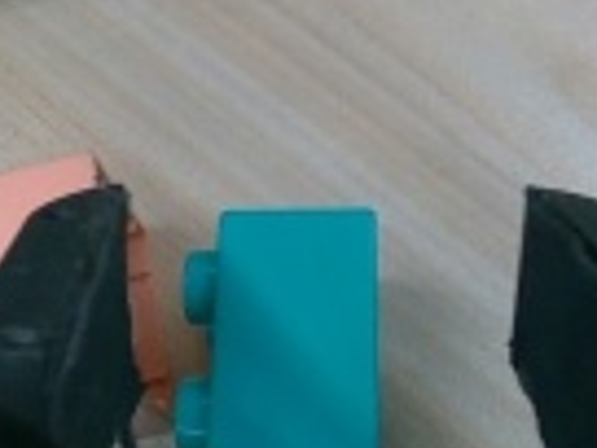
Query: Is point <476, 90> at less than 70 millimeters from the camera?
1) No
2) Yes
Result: 1) No
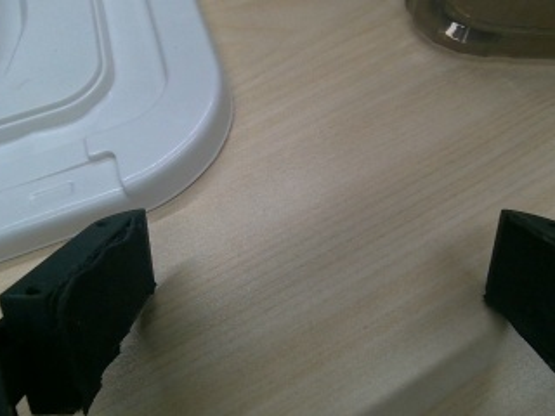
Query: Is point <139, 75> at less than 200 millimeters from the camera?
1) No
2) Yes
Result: 2) Yes
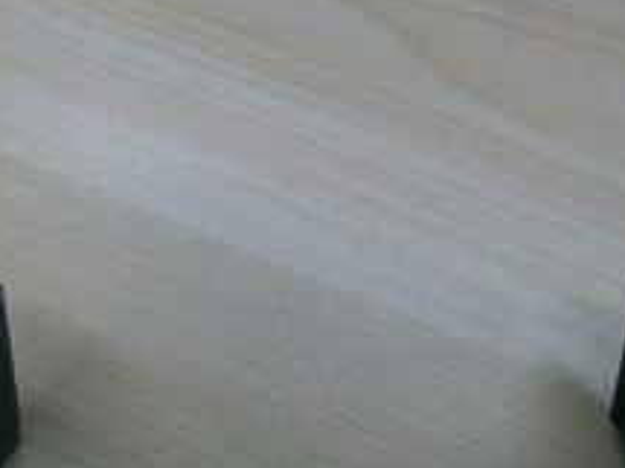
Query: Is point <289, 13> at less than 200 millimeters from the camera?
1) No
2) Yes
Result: 2) Yes
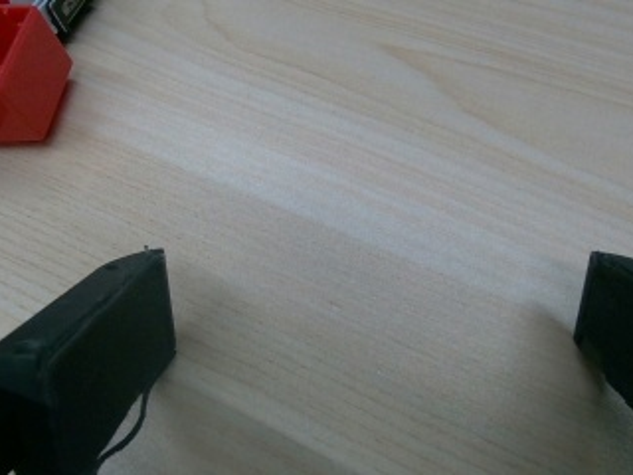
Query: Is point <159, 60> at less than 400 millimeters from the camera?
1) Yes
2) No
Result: 1) Yes
